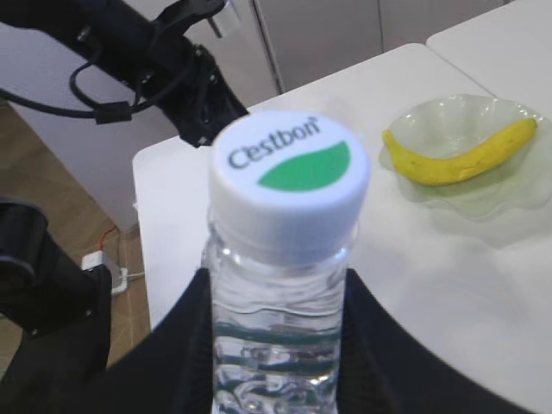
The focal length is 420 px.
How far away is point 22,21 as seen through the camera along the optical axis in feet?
1.113

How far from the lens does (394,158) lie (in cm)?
57.1

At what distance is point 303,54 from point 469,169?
1.030m

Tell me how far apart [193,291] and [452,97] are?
629 millimetres

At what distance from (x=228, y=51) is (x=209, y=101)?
1006 mm

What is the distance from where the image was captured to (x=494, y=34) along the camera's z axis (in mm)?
816

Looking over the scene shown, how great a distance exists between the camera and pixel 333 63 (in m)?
1.554

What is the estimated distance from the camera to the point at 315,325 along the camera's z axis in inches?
4.22

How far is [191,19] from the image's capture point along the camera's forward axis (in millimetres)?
395

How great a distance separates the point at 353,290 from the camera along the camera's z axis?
0.099 m

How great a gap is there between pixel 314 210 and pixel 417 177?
0.505 metres

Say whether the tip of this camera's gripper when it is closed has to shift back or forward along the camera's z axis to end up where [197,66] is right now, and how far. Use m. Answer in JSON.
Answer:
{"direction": "forward", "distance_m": 0.297}

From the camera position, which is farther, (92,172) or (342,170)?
(92,172)

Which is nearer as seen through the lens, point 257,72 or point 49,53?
point 49,53

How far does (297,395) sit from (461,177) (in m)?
0.509

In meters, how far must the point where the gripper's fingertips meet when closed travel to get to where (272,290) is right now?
0.015

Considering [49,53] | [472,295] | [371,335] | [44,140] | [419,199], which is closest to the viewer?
[371,335]

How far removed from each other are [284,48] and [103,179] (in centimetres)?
80.3

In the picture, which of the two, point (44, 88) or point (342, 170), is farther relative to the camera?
point (44, 88)

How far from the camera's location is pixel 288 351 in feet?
0.359

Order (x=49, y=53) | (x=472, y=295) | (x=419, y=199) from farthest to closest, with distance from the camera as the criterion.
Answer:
1. (x=49, y=53)
2. (x=419, y=199)
3. (x=472, y=295)

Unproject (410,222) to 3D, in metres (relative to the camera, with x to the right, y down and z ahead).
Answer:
(0.176, 0.040, 0.564)

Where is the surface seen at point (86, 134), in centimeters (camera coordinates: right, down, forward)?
(-63.9, -19.3, 142.7)

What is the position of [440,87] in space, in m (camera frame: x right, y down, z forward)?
(0.286, -0.183, 0.748)

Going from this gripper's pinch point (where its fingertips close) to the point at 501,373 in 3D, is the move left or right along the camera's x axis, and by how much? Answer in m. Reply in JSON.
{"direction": "right", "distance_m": 0.218}

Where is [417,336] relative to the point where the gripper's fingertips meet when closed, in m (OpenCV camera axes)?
(0.152, 0.131, 0.337)

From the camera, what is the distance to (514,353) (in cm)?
42.2
